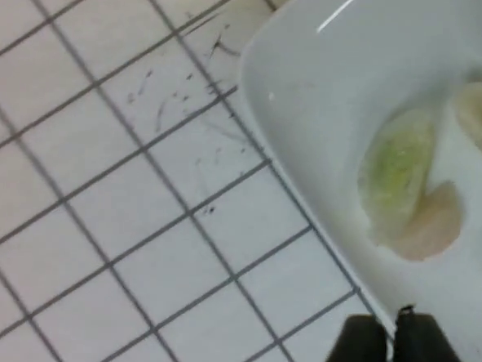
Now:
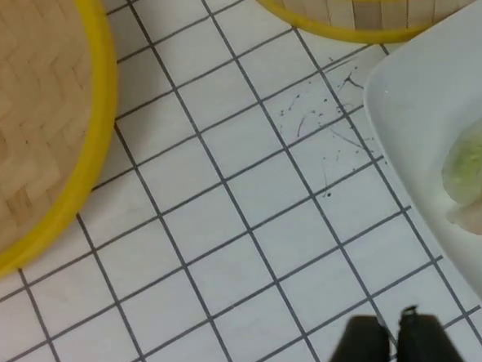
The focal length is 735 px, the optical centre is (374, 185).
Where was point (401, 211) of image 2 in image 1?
[310, 226]
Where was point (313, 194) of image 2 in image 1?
[190, 211]
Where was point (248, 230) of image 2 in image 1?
[107, 265]
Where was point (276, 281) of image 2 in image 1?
[153, 329]
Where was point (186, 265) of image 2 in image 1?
[30, 315]
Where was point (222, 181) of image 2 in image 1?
[61, 200]
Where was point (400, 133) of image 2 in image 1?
[298, 125]
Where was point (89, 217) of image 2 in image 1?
out of view
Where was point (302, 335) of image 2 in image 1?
out of view
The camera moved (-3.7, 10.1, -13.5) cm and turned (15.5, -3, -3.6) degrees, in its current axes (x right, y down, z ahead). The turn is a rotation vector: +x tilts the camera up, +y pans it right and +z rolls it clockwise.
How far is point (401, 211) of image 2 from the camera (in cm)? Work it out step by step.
Same point in image 1: (310, 226)
Lens distortion: small
Corrected for the turn = (310, 226) rotated by (-15.5, 3, 3.6) degrees = (337, 430)
Disparity in y = 430 − 211 = 219 px
Pixels from centre = 430 − 185 = 245 px
Depth = (focal length × move down − pixels from centre × move ahead) ÷ disparity = (735 × 10.1 − 245 × (-13.5)) ÷ 219 = (7423.5 − (-3307.5)) ÷ 219 = 10731 ÷ 219 = 49.0 cm
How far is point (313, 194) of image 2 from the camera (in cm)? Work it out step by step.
Same point in image 1: (190, 211)
Lens distortion: small
Corrected for the turn = (190, 211) rotated by (-15.5, 3, 3.6) degrees = (216, 404)
Disparity in y = 404 − 194 = 210 px
Pixels from centre = 404 − 185 = 219 px
Depth = (focal length × move down − pixels from centre × move ahead) ÷ disparity = (735 × 10.1 − 219 × (-13.5)) ÷ 210 = (7423.5 − (-2956.5)) ÷ 210 = 10380 ÷ 210 = 49.4 cm
